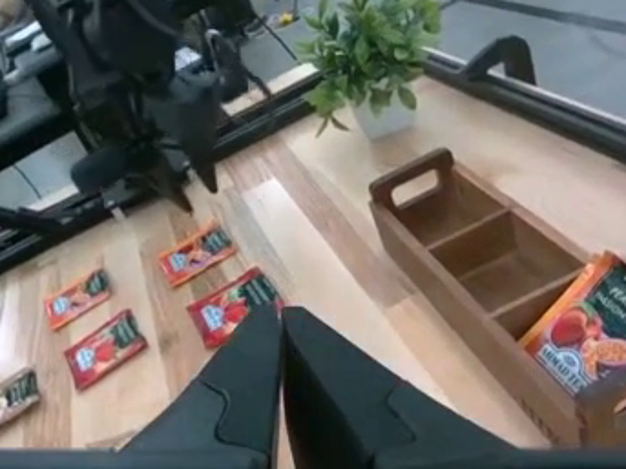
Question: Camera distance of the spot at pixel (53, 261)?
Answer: 27.3 inches

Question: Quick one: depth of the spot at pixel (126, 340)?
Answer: 20.5 inches

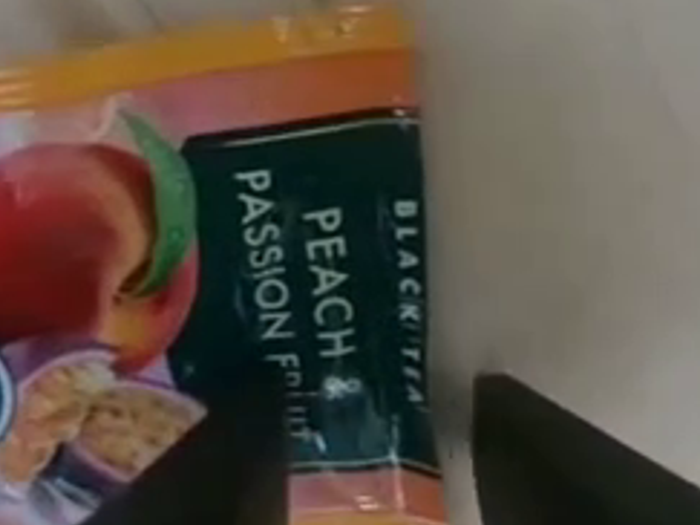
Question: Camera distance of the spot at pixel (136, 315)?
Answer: 3.5 inches

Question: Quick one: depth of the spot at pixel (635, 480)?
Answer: 3.1 inches

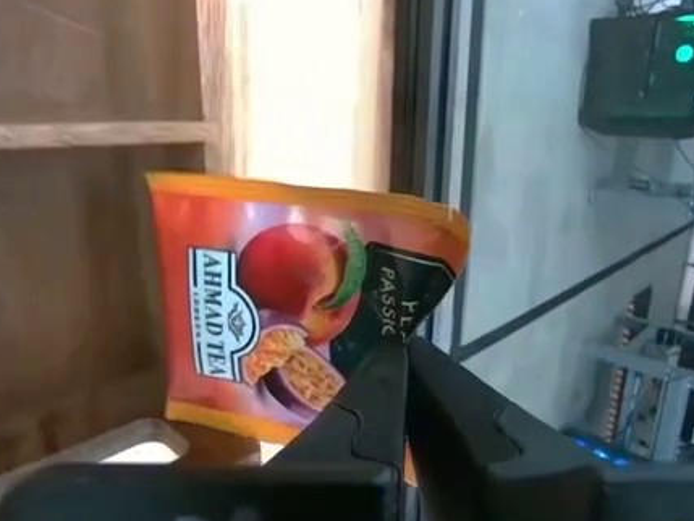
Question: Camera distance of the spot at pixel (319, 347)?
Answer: 4.6 inches

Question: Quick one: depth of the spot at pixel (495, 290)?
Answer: 83.5 inches

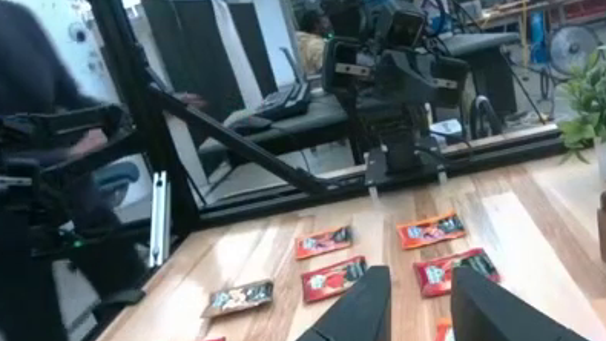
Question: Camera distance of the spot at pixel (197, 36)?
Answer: 184.9 inches

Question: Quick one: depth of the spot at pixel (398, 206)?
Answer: 27.0 inches

